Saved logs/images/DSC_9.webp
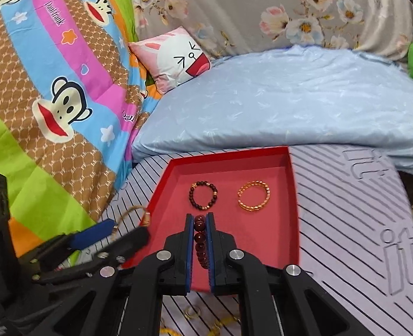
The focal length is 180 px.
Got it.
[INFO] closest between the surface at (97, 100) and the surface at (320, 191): The surface at (320, 191)
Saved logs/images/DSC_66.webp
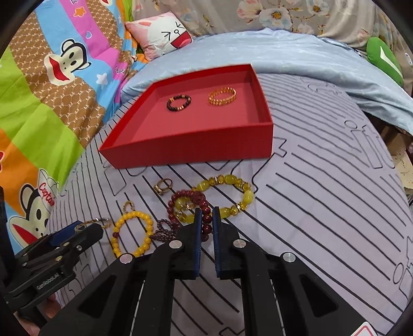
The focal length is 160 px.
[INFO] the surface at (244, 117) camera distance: 236 mm
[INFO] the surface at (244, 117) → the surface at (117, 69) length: 583 mm
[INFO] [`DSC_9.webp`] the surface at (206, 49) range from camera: 953 mm
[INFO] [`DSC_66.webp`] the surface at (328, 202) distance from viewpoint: 128 mm
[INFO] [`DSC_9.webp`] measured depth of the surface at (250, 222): 270 mm
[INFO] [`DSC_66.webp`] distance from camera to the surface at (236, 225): 146 mm
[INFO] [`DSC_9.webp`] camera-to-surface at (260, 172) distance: 337 mm
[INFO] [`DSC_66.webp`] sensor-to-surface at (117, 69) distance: 465 mm
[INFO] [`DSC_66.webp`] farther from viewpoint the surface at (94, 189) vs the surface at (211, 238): The surface at (94, 189)
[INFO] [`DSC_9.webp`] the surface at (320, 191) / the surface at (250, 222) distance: 132 mm
